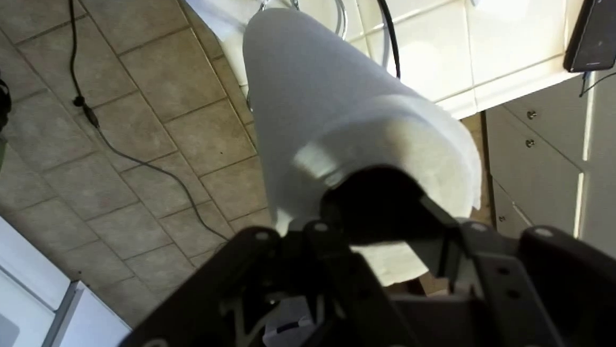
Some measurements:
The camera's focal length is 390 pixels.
camera range to the surface at (488, 41):
62 cm.
sensor-to-surface at (203, 166) distance:
173 cm.
the surface at (230, 130) depth (from camera):
165 cm.
